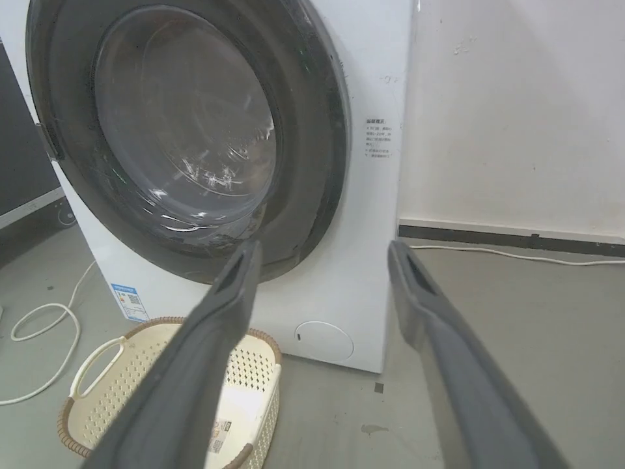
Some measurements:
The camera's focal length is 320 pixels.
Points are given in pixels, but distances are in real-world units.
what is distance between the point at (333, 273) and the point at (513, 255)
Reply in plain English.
About 704 millimetres, straight-line.
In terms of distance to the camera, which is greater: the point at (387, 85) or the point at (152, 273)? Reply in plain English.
It's the point at (152, 273).
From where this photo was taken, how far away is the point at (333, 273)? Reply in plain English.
Roughly 508 millimetres from the viewpoint.
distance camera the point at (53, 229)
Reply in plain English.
Approximately 1298 millimetres.
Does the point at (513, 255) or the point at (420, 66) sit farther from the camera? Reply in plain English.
I think the point at (513, 255).
